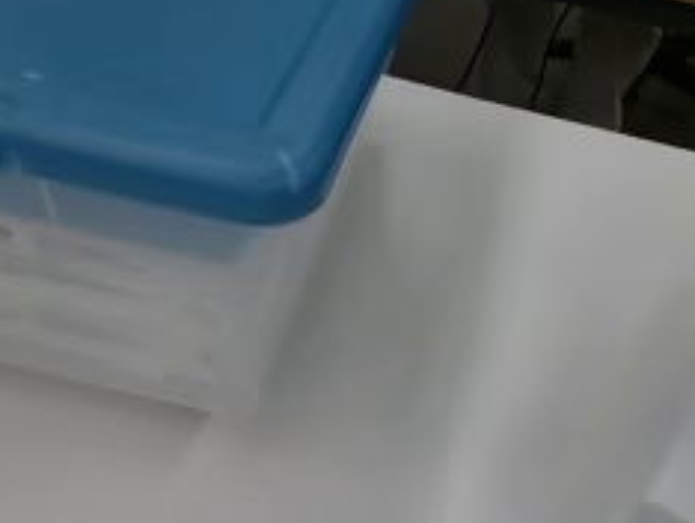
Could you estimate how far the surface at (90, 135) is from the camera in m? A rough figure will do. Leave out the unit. 0.29
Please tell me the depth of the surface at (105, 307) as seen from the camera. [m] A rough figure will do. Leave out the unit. 0.39
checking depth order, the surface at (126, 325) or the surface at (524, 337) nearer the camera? surface at (126, 325)
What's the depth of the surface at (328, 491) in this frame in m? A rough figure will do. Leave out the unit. 0.43
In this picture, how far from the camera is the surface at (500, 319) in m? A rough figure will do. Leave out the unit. 0.52
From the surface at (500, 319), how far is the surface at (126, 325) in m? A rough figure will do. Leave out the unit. 0.22
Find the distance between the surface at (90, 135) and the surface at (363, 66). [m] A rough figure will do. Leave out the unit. 0.11
